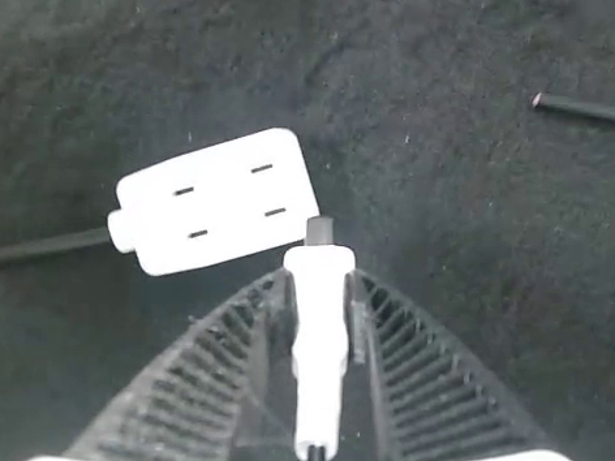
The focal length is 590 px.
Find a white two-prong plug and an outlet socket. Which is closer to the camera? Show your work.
White two-prong plug: at (318, 363), depth ≈ 11.9 cm
Outlet socket: at (210, 219), depth ≈ 16.1 cm
Compare the depths: 11.9 < 16.1
Closer to the camera: white two-prong plug
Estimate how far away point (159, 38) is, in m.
0.179
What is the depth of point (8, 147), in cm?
17.6
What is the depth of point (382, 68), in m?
0.179
